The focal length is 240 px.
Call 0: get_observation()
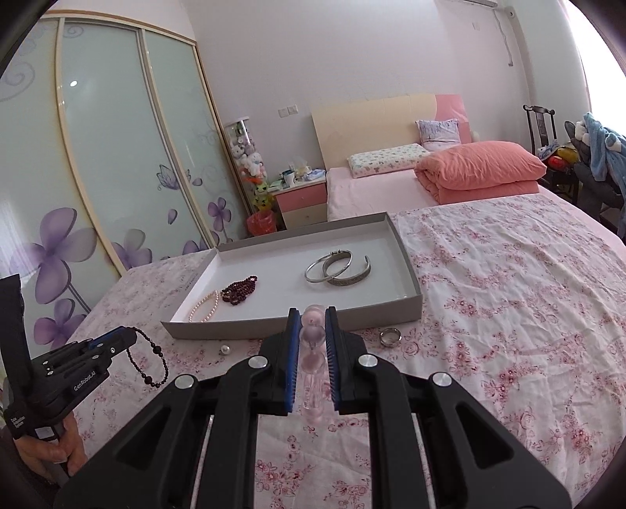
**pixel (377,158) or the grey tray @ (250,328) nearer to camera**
grey tray @ (250,328)

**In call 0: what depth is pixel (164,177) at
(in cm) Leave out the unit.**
129.1

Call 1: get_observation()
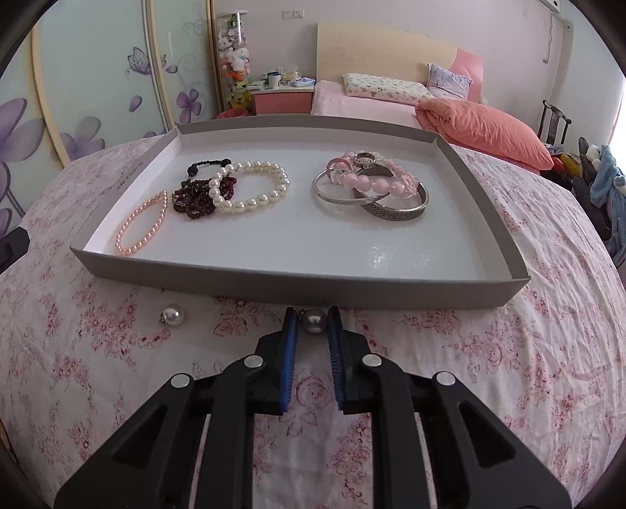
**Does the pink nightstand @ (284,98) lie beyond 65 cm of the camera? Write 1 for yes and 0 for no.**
1

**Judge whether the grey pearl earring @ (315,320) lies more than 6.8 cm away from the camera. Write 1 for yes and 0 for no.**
1

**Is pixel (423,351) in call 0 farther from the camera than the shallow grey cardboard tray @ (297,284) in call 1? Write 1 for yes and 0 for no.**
1

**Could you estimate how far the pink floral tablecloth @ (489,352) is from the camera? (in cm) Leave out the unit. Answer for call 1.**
11.0

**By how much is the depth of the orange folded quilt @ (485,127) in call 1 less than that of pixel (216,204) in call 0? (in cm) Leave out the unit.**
111.5

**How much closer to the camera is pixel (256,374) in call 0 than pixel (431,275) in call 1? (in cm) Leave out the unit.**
8.0

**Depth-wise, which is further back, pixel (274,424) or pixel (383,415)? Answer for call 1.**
pixel (274,424)

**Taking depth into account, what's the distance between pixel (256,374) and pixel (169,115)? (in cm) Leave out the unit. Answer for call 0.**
190.4

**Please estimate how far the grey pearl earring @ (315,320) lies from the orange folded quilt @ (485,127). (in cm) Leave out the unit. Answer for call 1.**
114.2

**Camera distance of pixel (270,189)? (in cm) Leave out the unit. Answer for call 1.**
19.8

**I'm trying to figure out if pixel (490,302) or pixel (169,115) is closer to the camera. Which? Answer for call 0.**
pixel (490,302)

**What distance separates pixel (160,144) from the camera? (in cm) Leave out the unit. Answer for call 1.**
21.8

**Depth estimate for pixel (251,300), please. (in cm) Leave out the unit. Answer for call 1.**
13.1

